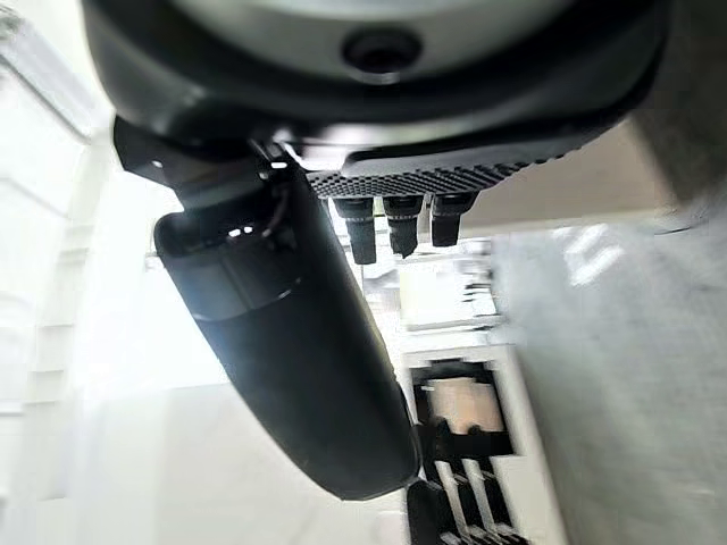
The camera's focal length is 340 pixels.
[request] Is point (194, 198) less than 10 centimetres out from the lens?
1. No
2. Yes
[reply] 2
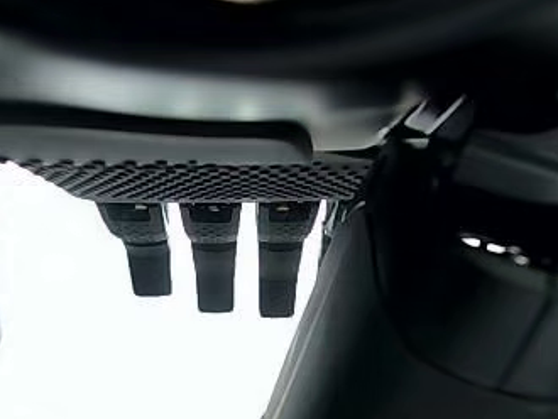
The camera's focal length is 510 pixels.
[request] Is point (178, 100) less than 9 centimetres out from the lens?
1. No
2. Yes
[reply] 2
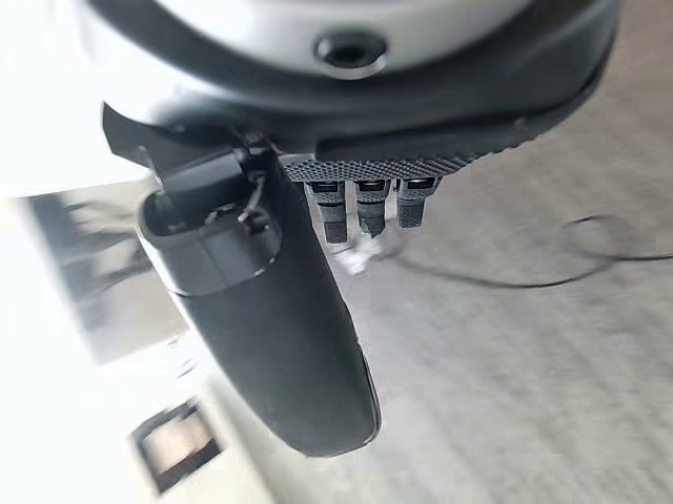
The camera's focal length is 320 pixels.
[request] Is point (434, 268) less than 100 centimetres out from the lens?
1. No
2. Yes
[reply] 2
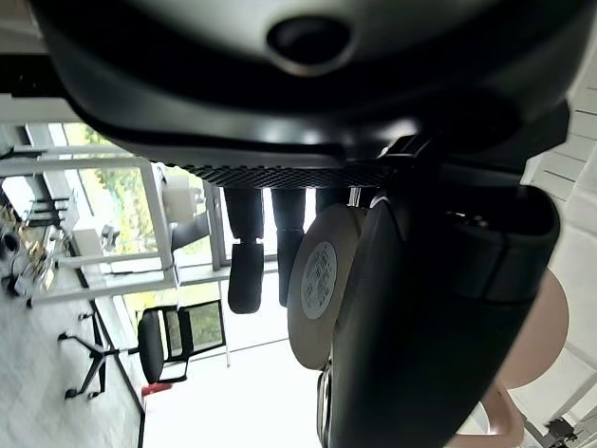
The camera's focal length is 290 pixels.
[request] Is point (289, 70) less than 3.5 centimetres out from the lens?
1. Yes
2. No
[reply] 2
